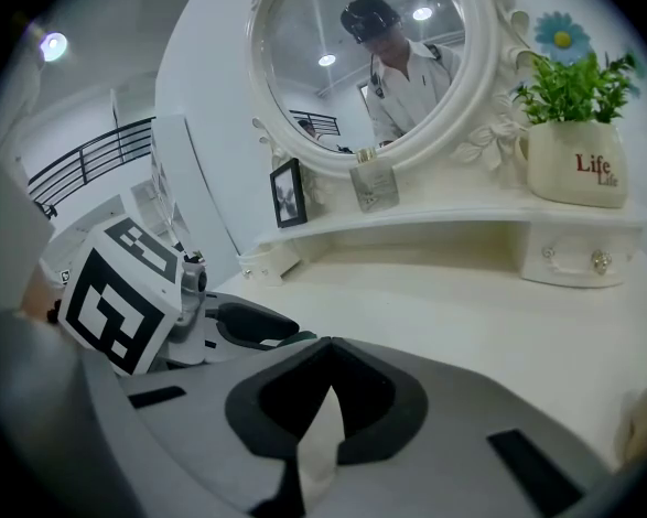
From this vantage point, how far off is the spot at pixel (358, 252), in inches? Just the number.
14.5
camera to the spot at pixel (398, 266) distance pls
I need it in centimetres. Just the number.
26.4
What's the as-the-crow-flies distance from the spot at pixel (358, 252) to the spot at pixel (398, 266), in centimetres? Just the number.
11.7
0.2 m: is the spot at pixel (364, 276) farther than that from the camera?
yes
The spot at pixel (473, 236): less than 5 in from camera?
no
